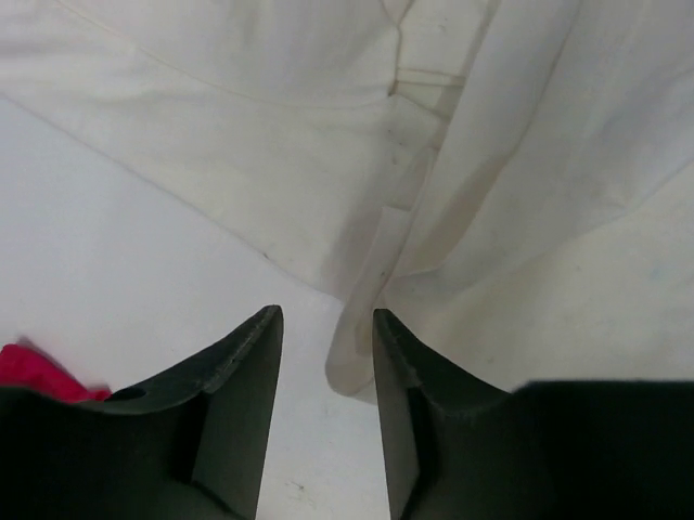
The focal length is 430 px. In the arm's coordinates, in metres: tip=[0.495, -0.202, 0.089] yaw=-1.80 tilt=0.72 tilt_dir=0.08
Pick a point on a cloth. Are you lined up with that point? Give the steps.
Cloth: at (25, 368)
Where the gripper would land if it went straight down: (355, 286)
Error right in the picture ≈ -0.223 m
Error up in the picture ≈ -0.074 m
Picture right, in the arm's axes = (cos(yaw), sin(yaw)) = (cos(-1.80), sin(-1.80)) = (-0.227, -0.974)
Picture up, in the arm's axes = (-sin(yaw), cos(yaw)) = (0.974, -0.227)
Move = error right × picture right + error up × picture up = -0.223 × (-0.227, -0.974) + (-0.074) × (0.974, -0.227) = (-0.021, 0.234) m
Goal = tip + move = (0.495, -0.202) + (-0.021, 0.234) = (0.474, 0.032) m
Distance to move = √((-0.021)² + 0.234²) = 0.235 m
Lined up (within 0.02 m)? 0.235 ≥ 0.02, so no
